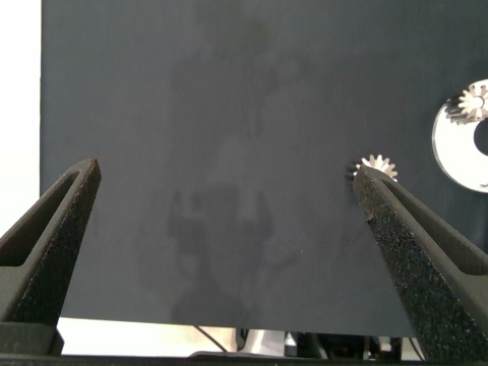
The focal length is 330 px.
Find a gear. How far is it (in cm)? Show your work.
Location: (470, 106)
Endpoints: (462, 91), (480, 120)
Apparent size = sqrt((480 - 462)^2 + (120 - 91)^2) = 34 px
True size ≈ 3.9 cm
Depth = focal length * true size / apparent size = 330 * 3.9 / 34 = 37.9 cm
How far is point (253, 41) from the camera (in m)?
0.429
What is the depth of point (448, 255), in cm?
8.9
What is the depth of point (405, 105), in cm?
41.9
